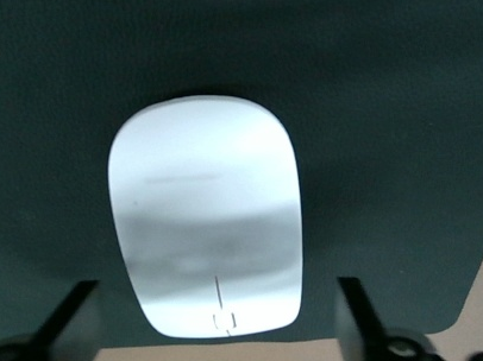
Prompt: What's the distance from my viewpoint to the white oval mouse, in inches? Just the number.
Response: 5

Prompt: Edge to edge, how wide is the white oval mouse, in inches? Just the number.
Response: 2

